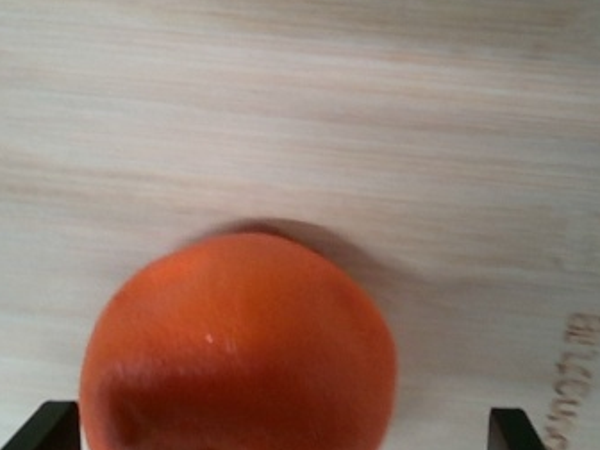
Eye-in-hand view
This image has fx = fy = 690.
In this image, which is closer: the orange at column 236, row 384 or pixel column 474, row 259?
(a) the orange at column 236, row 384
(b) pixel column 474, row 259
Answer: (a)
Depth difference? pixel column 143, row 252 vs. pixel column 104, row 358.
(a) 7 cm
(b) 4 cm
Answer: (b)
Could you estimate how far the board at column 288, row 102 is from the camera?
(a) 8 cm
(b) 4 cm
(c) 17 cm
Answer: (c)
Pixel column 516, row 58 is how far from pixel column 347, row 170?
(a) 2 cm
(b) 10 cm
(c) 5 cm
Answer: (c)
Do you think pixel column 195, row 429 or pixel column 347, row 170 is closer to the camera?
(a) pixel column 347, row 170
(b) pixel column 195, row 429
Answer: (b)
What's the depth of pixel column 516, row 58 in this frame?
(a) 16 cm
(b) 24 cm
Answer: (a)
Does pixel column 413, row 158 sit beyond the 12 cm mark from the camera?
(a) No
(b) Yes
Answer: (b)
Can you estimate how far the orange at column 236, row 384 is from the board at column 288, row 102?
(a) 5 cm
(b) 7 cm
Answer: (b)
